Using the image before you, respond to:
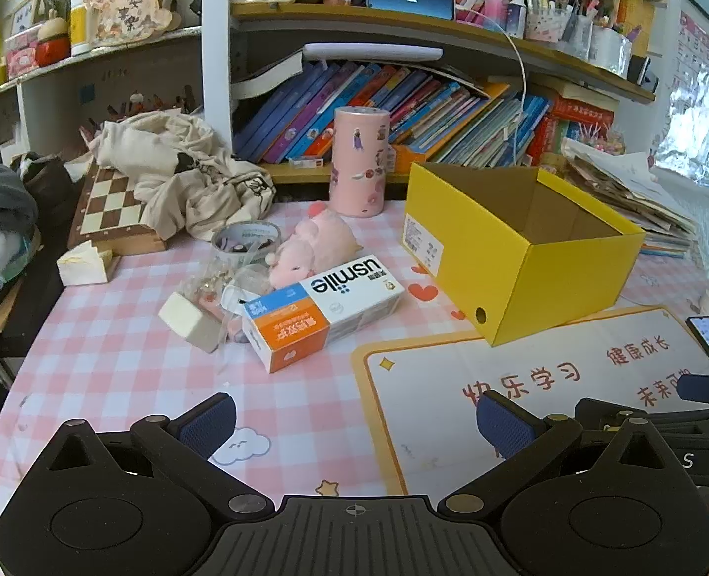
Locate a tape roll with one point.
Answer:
(244, 238)

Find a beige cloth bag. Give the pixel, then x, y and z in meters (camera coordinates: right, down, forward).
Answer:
(182, 181), at (-0.231, -0.146, 0.448)

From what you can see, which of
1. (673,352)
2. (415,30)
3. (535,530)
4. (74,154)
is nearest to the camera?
(535,530)

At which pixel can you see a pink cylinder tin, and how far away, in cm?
[361,161], 51.9 cm

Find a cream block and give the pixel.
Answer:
(189, 320)

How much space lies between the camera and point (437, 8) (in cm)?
49.7

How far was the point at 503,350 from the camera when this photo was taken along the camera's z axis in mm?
352

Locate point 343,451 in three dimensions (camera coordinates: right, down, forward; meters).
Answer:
(-0.009, 0.120, 0.255)

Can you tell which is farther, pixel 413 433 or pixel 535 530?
pixel 413 433

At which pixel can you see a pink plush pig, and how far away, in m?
(314, 249), 0.369 m

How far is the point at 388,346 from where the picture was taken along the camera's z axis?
34.9 centimetres

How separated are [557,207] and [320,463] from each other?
492 millimetres

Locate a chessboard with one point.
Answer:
[113,212]

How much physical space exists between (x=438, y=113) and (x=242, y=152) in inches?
14.78

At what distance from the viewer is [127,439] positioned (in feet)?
0.26

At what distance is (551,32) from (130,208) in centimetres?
76.8

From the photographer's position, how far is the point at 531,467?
67mm

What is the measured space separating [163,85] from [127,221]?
46.2 centimetres

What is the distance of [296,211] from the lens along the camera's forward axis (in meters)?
0.58

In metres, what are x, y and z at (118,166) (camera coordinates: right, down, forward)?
(-0.310, -0.163, 0.398)

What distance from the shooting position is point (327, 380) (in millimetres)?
311

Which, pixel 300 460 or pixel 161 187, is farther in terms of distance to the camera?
pixel 161 187

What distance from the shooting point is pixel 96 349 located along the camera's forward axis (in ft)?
1.02
